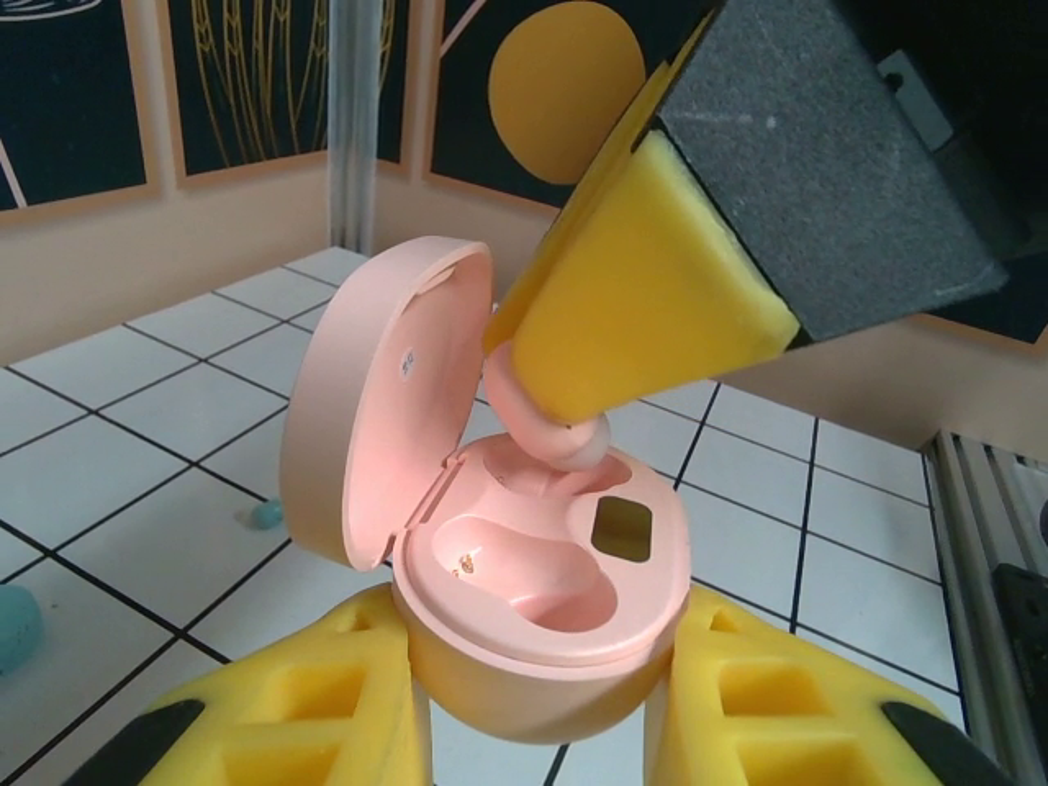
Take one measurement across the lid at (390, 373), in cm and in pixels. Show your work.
Physical size ≈ 5.1 cm
Endpoints: (329, 557), (436, 237)
Size in pixels = √((436 - 329)² + (557 - 237)²) = 337 px
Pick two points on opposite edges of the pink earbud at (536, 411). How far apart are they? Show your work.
Physical size ≈ 2.3 cm
Endpoints: (485, 373), (599, 460)
Size in pixels = √((599 - 485)² + (460 - 373)²) = 143 px
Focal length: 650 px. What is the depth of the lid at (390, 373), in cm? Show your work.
Depth = focal length × physical size / size in pixels = 650 × 5.1 / 337 = 9.8 cm
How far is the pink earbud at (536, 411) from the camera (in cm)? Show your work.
Depth = focal length × physical size / size in pixels = 650 × 2.3 / 143 = 10.5 cm
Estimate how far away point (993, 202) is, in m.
0.10
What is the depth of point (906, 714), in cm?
6.3
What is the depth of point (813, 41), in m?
0.08
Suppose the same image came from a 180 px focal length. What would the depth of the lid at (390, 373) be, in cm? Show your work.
Depth = focal length × physical size / size in pixels = 180 × 5.1 / 337 = 2.7 cm
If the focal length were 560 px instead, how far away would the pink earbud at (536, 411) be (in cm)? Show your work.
Depth = focal length × physical size / size in pixels = 560 × 2.3 / 143 = 9.0 cm
